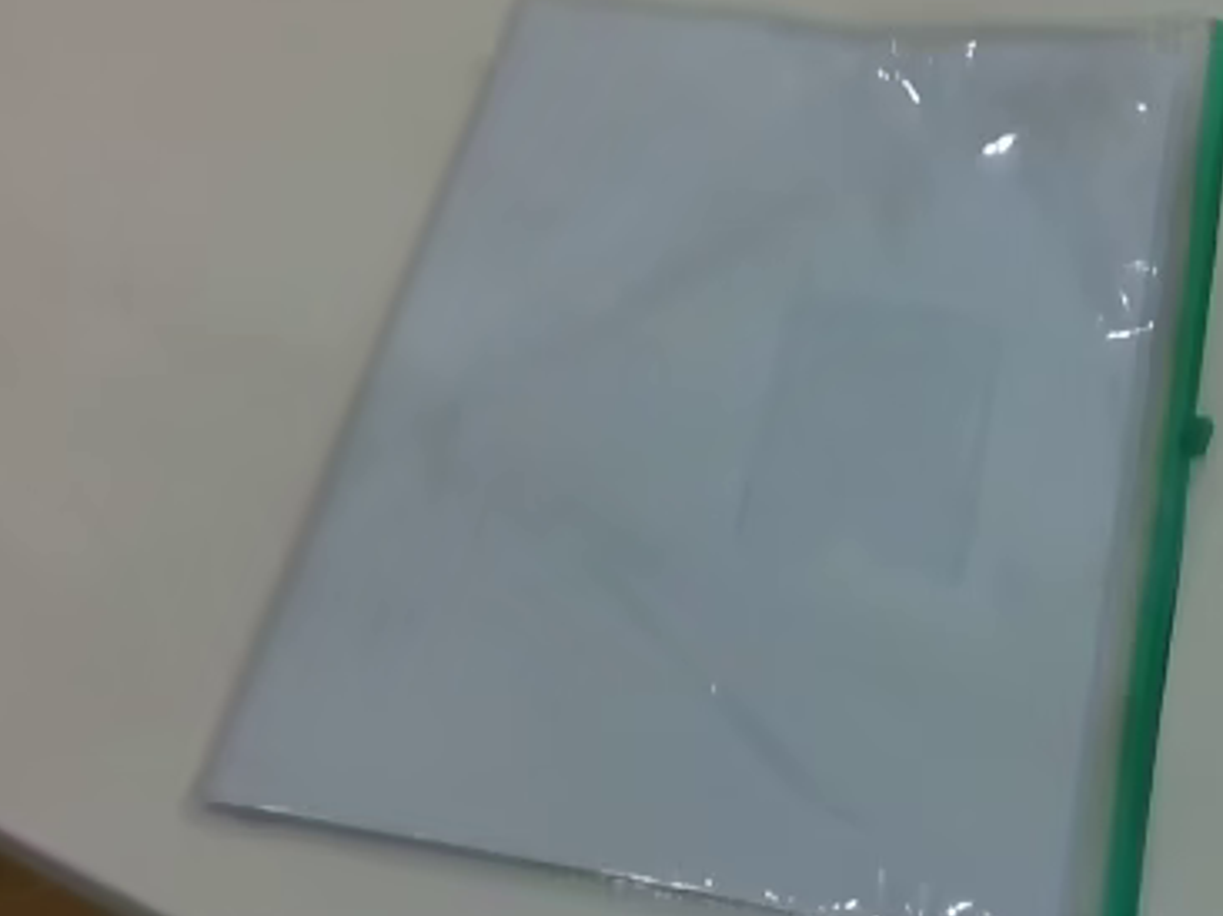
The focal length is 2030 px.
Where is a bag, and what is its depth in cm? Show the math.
Position in the image: (760, 479)
Endpoints: (342, 426), (1157, 505)
Size in pixels = sqrt((1157 - 342)^2 + (505 - 426)^2) = 819 px
Physical size ≈ 23.2 cm
Distance = focal length * physical size / size in pixels = 2030 * 23.2 / 819 = 57.5 cm
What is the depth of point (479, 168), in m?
0.63
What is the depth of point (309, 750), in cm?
52.4
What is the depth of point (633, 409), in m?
0.58
